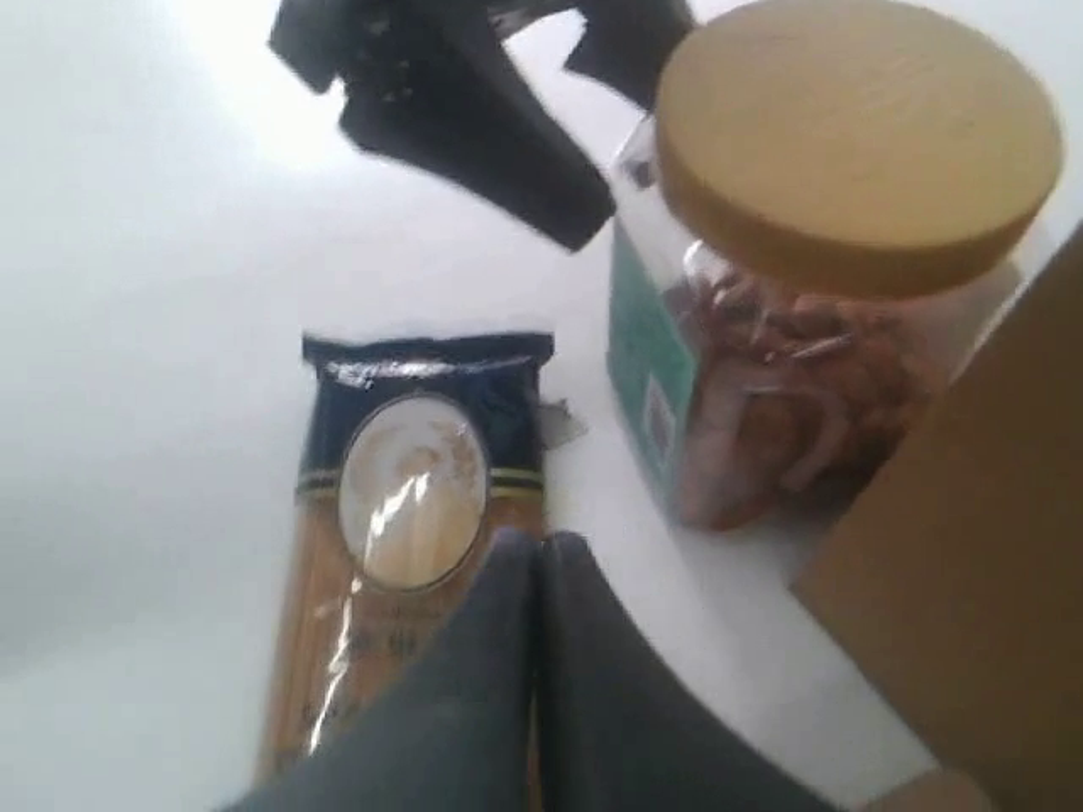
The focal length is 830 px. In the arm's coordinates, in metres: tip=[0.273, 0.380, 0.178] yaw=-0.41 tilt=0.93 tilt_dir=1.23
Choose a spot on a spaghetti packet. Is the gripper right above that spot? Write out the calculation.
Spaghetti packet: at (415, 491)
Spot straight below the gripper: (573, 765)
Gap right in the picture ≈ -0.051 m
Gap up in the picture ≈ 0.080 m
Picture right, in the arm's axes = (cos(yaw), sin(yaw)) = (cos(-0.41), sin(-0.41)) = (0.917, -0.399)
Picture up, in the arm's axes = (-sin(yaw), cos(yaw)) = (0.399, 0.917)
Move = gap right * picture right + gap up * picture up = -0.051 * (0.917, -0.399) + 0.080 * (0.399, 0.917) = (-0.015, 0.094) m
Goal = tip + move = (0.273, 0.380) + (-0.015, 0.094) = (0.258, 0.474) m
Distance to move = sqrt((-0.015)^2 + 0.094^2) = 0.095 m
Lined up (within 0.02 m)? 0.095 >= 0.02, so no
